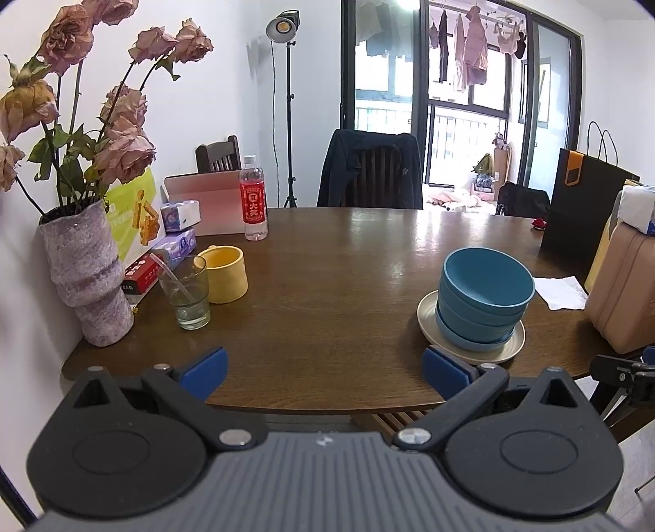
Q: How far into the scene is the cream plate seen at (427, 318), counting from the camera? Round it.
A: about 20 in
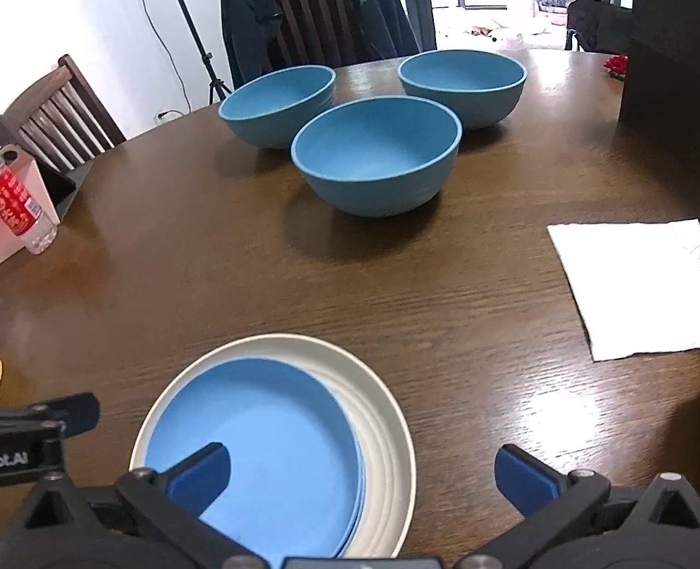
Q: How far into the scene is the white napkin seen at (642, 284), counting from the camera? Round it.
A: about 11 in
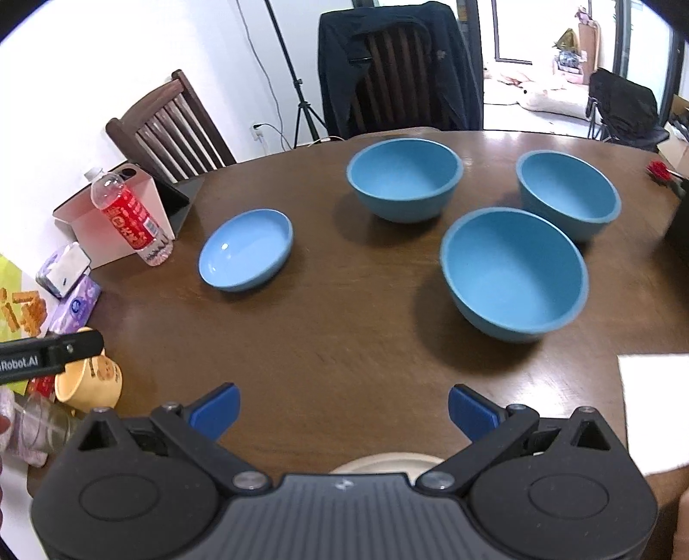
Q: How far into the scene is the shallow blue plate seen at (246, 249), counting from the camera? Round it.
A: about 18 in
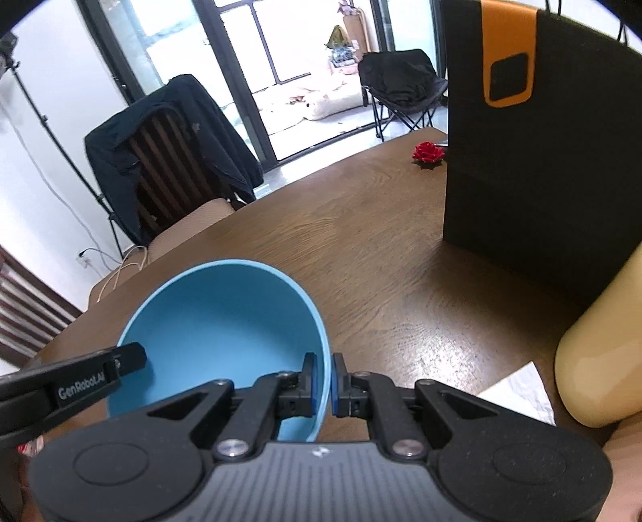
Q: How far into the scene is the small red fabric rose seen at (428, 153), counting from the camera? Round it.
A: about 19 in
